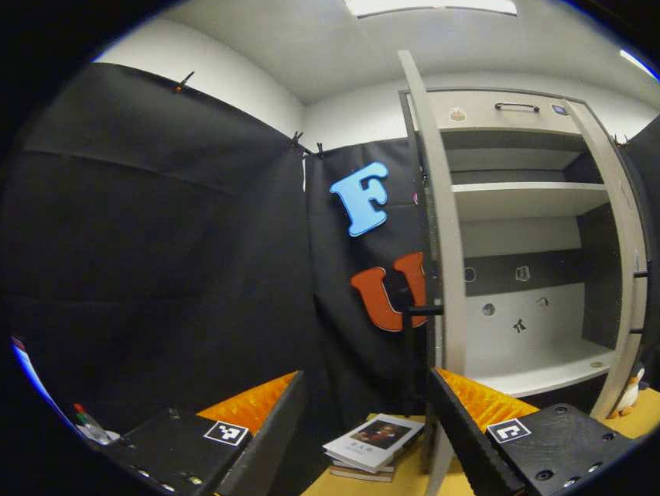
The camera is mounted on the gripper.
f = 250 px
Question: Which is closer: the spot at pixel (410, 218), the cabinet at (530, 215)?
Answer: The cabinet at (530, 215)

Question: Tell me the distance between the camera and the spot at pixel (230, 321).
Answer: About 28.3 inches

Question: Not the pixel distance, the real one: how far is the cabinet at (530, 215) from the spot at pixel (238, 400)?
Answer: About 28.1 inches

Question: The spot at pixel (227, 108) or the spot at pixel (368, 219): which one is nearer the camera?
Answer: The spot at pixel (227, 108)

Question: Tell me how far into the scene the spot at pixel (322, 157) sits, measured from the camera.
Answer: About 46.0 inches

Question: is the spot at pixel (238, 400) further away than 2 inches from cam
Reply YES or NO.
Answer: YES

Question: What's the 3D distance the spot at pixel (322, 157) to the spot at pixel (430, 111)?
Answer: About 42.0 inches

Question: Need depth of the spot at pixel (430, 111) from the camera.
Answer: About 7.0 inches

